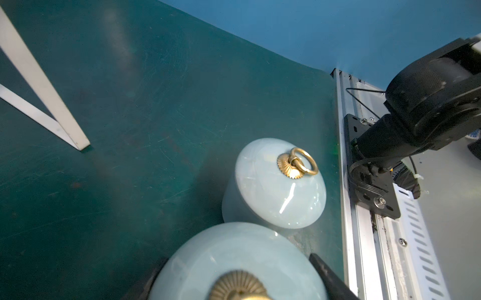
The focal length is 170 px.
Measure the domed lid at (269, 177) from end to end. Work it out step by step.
True size ≈ 6.9 cm
Edges: (237, 159), (323, 207)
Size in pixels = √((323 - 237)² + (207 - 159)²) = 98 px
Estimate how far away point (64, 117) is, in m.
0.143
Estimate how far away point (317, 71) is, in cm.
40.5
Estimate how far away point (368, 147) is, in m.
0.247
